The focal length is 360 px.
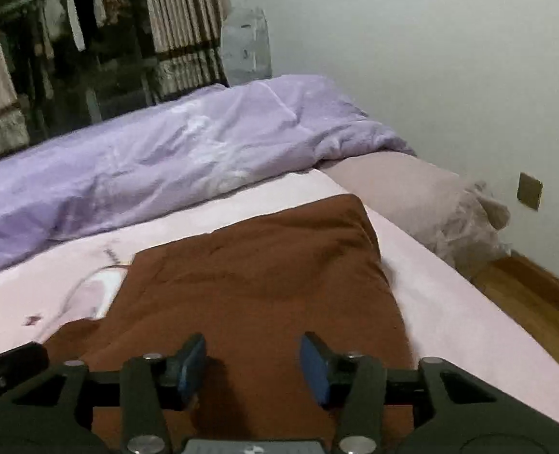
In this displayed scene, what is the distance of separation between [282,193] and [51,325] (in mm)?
364

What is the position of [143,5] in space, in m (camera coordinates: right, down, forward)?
(-1.095, -1.905, 2.491)

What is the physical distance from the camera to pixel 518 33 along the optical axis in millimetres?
720

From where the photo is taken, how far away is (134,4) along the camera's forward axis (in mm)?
2454

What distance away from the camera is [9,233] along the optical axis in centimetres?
51.1

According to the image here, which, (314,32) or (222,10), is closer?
(314,32)

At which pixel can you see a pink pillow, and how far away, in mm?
[420, 203], 489 mm

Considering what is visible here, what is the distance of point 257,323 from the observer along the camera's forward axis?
16.6 cm

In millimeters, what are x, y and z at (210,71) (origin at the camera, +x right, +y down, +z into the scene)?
(-467, -1098, 2345)

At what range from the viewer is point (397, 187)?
0.52 m

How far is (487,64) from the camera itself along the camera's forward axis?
0.86 metres

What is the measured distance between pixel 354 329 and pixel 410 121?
1.29 meters

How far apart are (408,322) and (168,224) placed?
365 millimetres

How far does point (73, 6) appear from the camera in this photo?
2.19 m

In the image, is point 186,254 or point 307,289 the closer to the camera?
point 307,289

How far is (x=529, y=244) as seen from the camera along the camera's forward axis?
919 millimetres

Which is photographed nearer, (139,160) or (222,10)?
(139,160)

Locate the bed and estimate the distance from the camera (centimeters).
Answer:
[116,184], 54.5 centimeters

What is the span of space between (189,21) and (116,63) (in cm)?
101.2
